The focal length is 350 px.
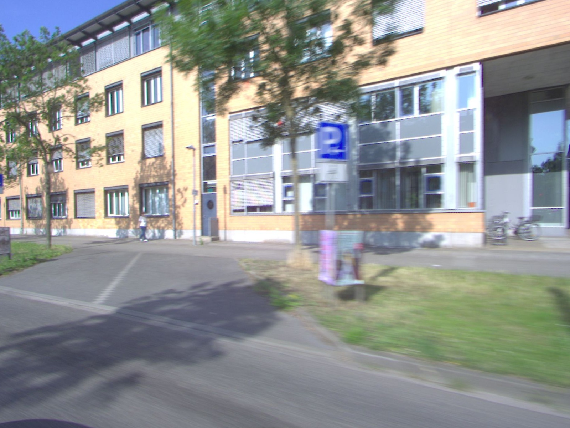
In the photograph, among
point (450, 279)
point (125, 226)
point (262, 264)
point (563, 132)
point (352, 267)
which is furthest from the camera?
point (125, 226)

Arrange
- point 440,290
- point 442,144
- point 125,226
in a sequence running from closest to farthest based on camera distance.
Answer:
point 440,290 < point 442,144 < point 125,226

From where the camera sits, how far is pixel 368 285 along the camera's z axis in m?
7.48

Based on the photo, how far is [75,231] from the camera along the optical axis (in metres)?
25.6

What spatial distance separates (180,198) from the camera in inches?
795

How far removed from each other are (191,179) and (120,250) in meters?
6.10

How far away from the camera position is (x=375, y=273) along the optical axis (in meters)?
8.61

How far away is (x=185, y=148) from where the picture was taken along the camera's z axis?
20.0 meters

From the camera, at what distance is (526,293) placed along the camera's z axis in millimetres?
6560

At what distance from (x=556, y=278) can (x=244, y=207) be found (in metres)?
13.1

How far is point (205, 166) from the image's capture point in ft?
64.8

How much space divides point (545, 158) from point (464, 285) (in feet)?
53.4

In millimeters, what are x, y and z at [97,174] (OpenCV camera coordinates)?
(-13371, -2692, 24222)

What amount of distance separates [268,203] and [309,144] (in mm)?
3333

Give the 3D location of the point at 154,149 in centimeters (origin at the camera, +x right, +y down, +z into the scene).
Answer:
(-818, -388, 2160)

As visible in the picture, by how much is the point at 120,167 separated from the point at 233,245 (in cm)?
1193

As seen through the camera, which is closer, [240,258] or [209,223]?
[240,258]

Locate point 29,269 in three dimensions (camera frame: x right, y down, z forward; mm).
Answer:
(-8124, 1675, 10677)

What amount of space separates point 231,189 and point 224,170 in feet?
3.55

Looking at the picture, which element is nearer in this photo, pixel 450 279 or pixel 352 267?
pixel 352 267

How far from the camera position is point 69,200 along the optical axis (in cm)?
2597

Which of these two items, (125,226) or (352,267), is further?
(125,226)

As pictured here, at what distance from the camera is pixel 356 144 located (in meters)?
15.2
